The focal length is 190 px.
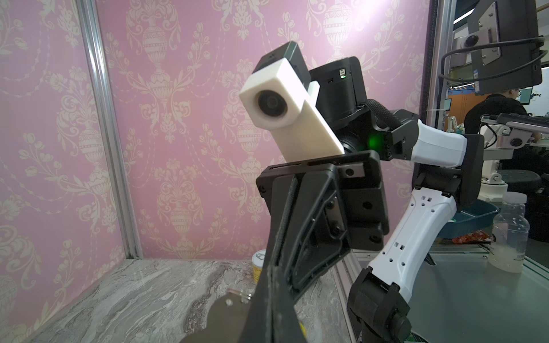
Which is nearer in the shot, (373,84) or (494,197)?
(373,84)

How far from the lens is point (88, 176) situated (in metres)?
0.598

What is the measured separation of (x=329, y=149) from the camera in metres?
0.152

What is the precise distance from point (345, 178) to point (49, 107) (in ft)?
2.450

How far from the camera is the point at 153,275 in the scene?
603mm

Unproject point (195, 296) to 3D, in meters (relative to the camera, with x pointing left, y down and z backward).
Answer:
(0.206, 0.323, -0.518)

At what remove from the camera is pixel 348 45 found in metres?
0.555

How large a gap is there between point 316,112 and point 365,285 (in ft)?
1.099

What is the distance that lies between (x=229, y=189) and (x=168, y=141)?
25.8cm

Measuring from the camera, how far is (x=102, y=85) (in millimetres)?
618

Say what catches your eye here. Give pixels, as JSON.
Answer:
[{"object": "plate", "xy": [222, 321]}]

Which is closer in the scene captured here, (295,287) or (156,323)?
(295,287)

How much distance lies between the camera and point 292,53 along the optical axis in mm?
116

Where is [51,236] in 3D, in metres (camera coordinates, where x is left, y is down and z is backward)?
(0.578, 0.168, -0.503)

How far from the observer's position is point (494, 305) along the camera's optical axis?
17.40 inches

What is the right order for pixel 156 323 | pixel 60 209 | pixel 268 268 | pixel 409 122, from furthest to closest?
pixel 60 209 > pixel 156 323 > pixel 409 122 > pixel 268 268

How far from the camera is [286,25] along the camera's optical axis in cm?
56.0

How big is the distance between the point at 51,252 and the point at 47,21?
1.850 ft
